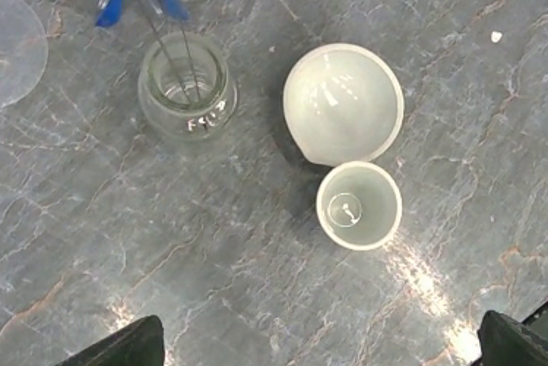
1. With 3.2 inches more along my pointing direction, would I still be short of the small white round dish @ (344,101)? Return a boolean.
true
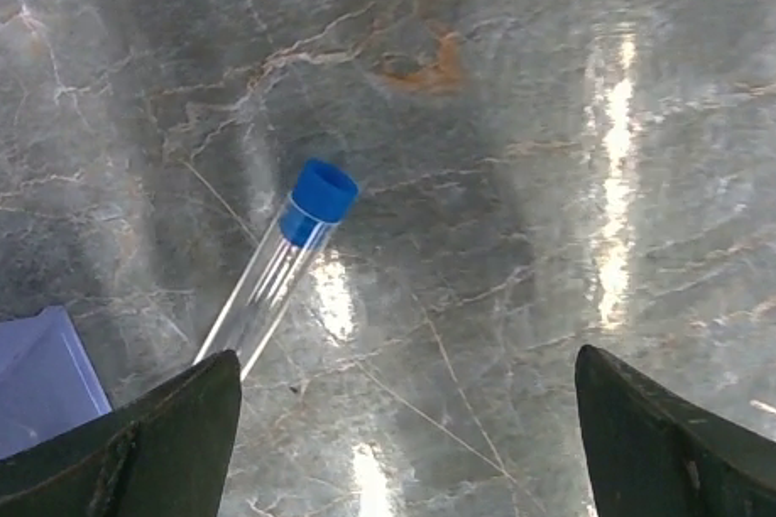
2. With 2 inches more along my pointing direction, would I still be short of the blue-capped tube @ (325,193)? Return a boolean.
false
